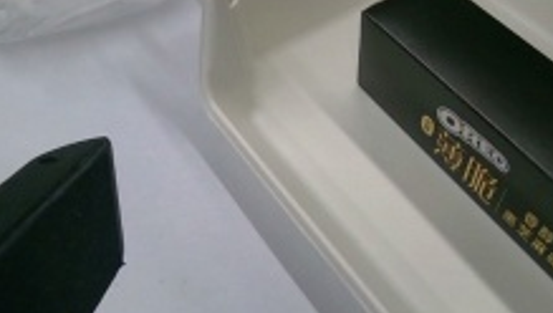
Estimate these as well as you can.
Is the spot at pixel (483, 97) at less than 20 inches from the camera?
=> yes
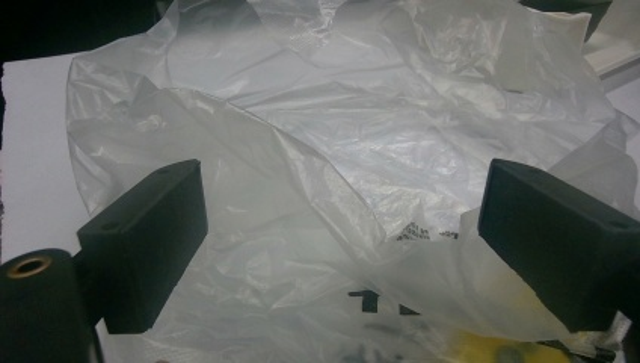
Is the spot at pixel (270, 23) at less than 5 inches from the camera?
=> no
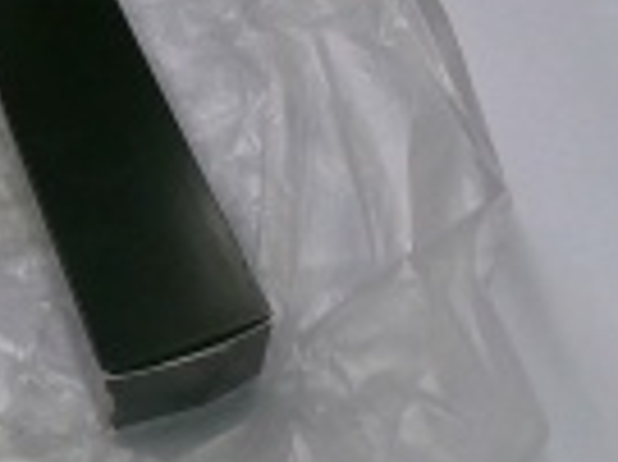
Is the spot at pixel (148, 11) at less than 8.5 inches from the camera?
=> no
